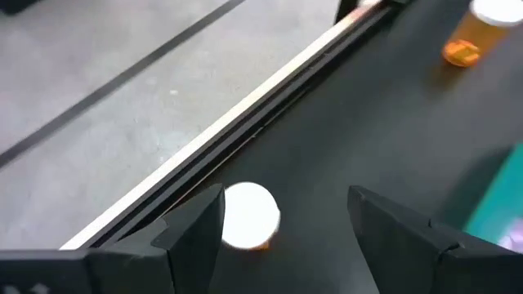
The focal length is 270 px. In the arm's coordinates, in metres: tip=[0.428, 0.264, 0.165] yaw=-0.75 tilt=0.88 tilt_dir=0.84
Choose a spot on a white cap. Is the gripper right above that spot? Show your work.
White cap: pixel (249, 216)
Where the gripper would land: (280, 254)
Offset right in the image ≈ -0.022 m
Offset up in the image ≈ 0.015 m
Image right, in the arm's axes = (cos(yaw), sin(yaw)) = (cos(-0.75), sin(-0.75)) = (0.732, -0.682)
Image up, in the arm's axes = (-sin(yaw), cos(yaw)) = (0.682, 0.732)
Move = offset right × image right + offset up × image up = -0.022 × (0.732, -0.682) + 0.015 × (0.682, 0.732) = (-0.006, 0.026) m
Target = tip + move = (0.428, 0.264) + (-0.006, 0.026) = (0.422, 0.290) m
Length of the move = √((-0.006)² + 0.026²) = 0.027 m
Lined up (within 0.02 m)? 0.027 ≥ 0.02, so no
